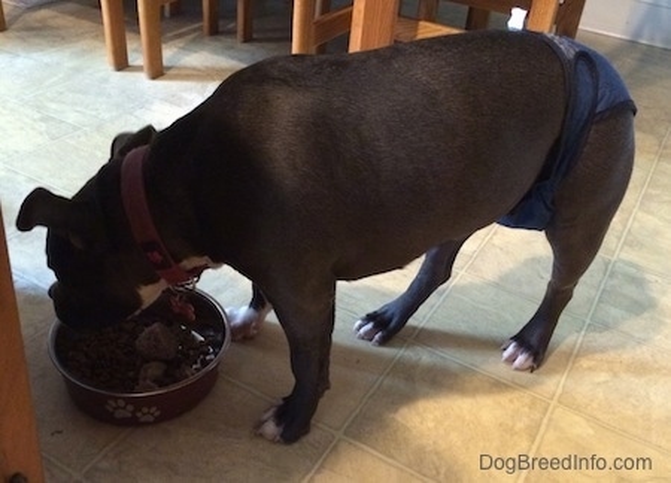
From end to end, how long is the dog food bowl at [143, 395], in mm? About 209 mm, I think.
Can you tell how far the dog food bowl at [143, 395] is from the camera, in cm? I'd estimate 137.7 cm.
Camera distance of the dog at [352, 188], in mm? Approximately 1279 mm.
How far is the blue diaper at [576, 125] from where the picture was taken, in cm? Roughly 135.8 cm from the viewpoint.
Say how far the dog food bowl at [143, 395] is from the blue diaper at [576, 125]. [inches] Approximately 23.6 in.
